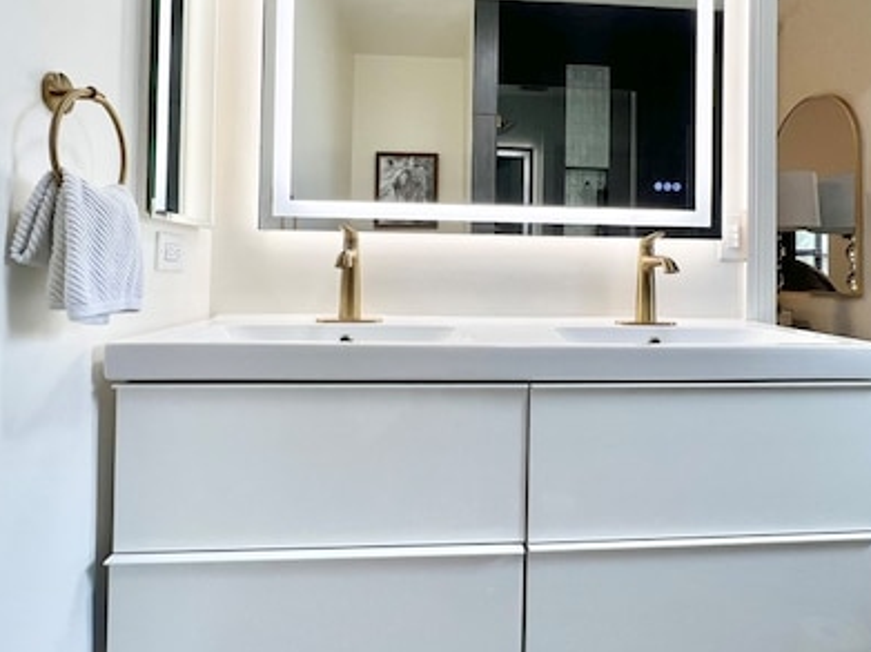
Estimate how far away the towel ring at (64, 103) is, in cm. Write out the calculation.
Endpoints: (45, 72), (59, 178)
Physical size: about 14.7 cm
Size in pixels = sqrt((59 - 45)^2 + (178 - 72)^2) = 107 px
Focal length: about 660 px
Distance from the camera = focal length * physical size / size in pixels = 660 * 14.7 / 107 = 90.7 cm
